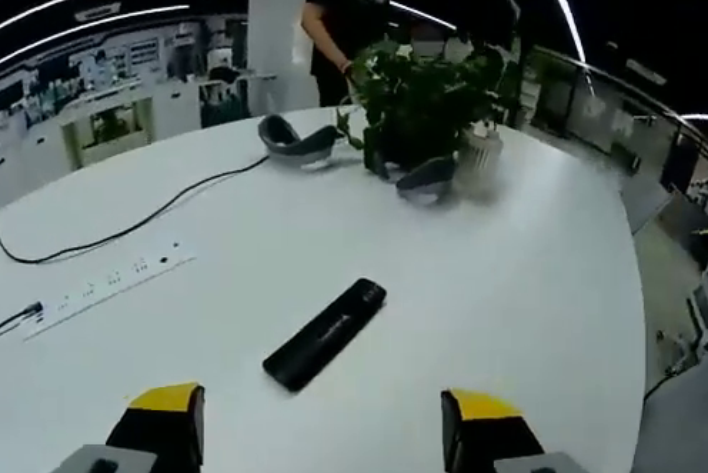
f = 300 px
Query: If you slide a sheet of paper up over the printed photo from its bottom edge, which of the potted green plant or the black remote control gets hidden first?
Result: the black remote control
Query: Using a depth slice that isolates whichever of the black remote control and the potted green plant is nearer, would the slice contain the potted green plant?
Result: no
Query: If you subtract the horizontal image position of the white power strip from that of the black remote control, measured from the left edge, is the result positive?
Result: yes
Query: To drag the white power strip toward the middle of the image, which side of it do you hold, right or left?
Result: right
